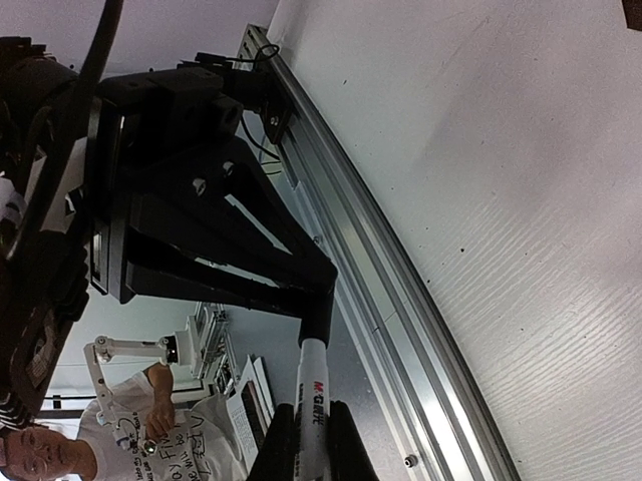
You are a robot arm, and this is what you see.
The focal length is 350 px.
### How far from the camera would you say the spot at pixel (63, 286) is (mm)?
I'd estimate 79 mm.

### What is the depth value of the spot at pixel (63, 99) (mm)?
119 mm or so.

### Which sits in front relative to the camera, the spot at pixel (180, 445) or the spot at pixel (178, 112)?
The spot at pixel (178, 112) is closer to the camera.

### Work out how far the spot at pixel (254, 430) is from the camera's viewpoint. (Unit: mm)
Close to 586 mm.

